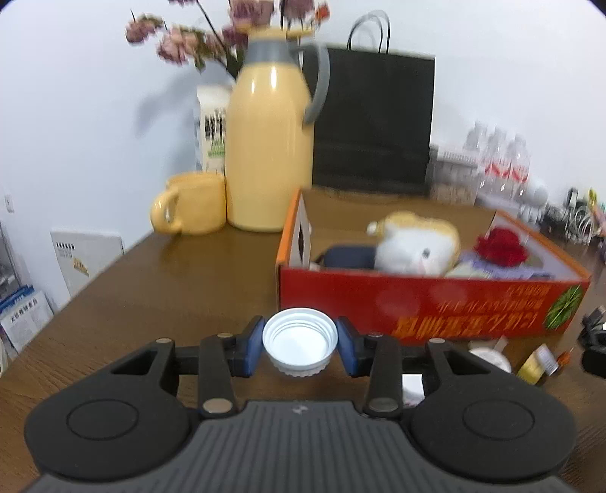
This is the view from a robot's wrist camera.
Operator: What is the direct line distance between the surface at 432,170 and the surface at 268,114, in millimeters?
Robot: 342 millimeters.
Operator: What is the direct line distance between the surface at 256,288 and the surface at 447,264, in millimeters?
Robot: 190 millimeters.
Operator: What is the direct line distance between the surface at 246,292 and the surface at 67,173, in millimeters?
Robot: 894 millimeters.
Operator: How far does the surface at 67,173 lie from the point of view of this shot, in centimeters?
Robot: 68.7 centimeters.
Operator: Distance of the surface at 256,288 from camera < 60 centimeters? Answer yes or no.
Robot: Yes.
